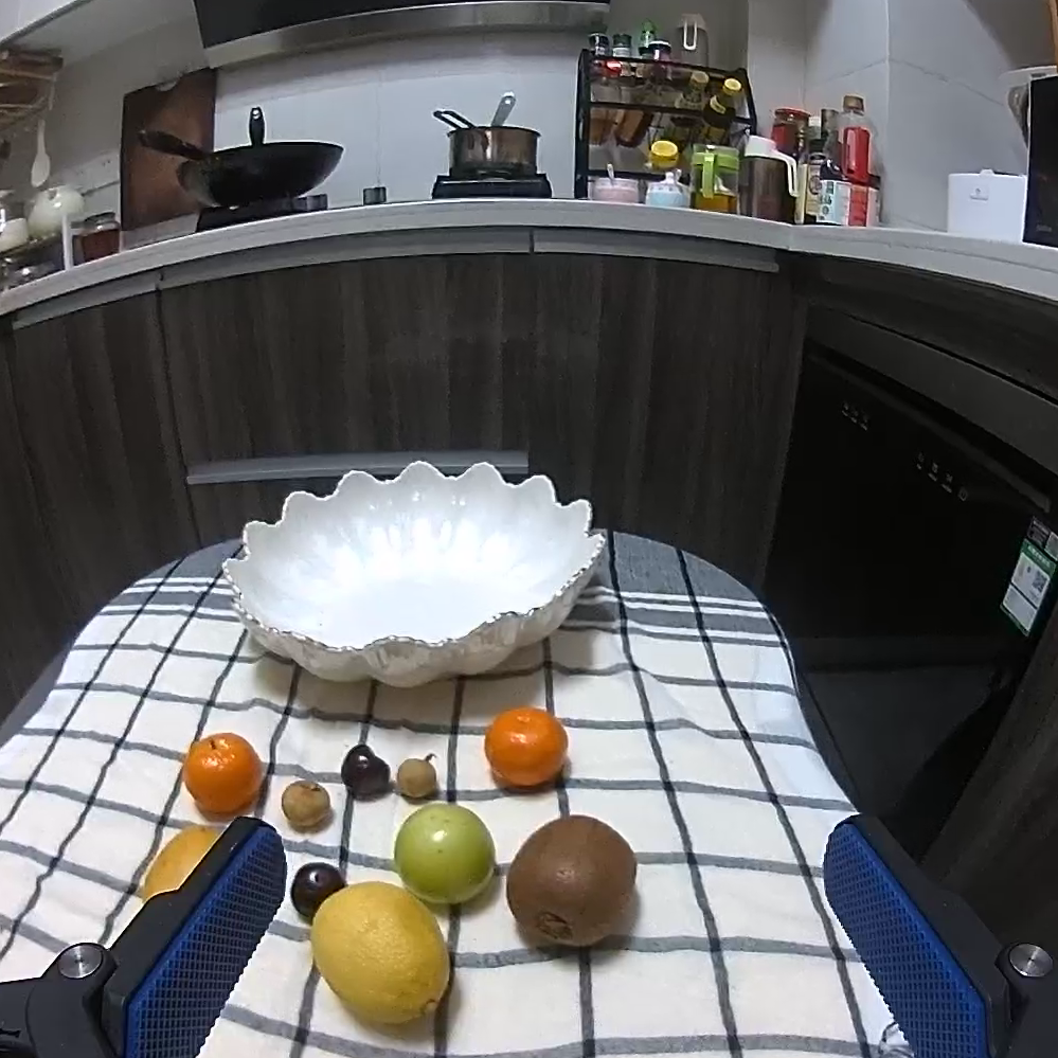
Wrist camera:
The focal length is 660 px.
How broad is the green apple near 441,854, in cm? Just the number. 5
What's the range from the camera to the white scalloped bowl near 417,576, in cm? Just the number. 56
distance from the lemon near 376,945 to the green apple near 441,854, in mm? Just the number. 62
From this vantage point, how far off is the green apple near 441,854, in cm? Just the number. 28
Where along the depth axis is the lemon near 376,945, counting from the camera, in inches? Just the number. 9
